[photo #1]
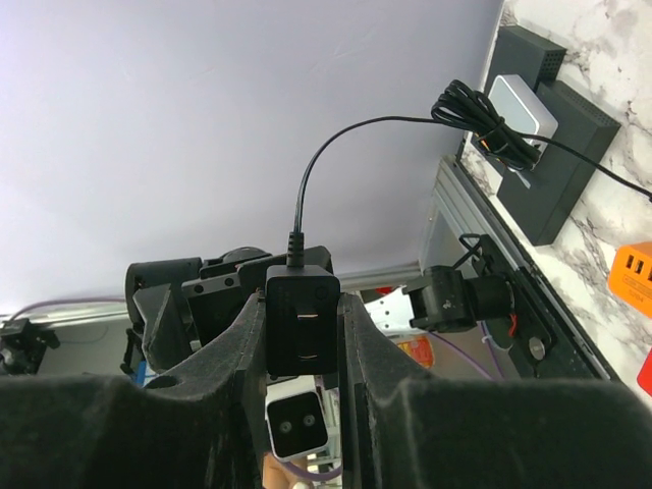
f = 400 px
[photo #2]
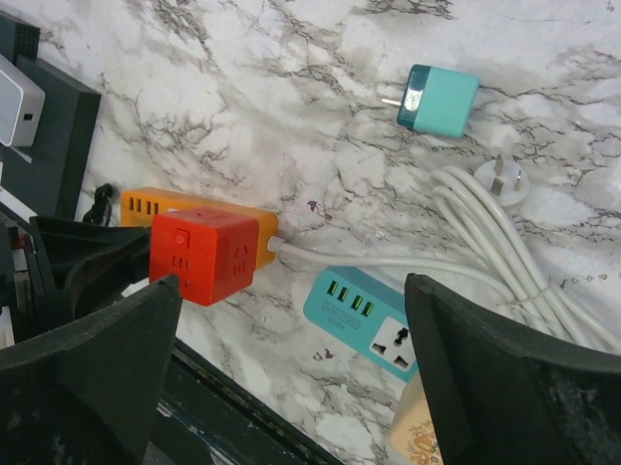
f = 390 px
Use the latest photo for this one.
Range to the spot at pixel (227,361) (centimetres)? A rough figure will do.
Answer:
It's about 41 centimetres away.
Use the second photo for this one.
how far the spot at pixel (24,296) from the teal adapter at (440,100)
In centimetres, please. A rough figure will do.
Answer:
That's roughly 27 centimetres.
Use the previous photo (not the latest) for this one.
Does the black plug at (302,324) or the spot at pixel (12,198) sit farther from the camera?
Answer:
The spot at pixel (12,198) is the farther one.
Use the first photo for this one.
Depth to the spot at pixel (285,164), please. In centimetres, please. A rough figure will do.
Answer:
Somewhere near 70 centimetres.
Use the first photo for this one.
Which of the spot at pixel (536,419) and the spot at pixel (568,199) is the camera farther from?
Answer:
The spot at pixel (568,199), it's more distant.
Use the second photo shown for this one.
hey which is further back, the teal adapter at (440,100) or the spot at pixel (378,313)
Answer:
The more distant is the spot at pixel (378,313).
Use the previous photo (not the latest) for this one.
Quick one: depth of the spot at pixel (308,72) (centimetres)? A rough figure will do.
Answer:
Approximately 60 centimetres.
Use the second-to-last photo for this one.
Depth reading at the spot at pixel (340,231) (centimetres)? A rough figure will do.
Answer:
It's 84 centimetres away.
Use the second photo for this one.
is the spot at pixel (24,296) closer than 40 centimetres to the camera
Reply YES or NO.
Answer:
YES.
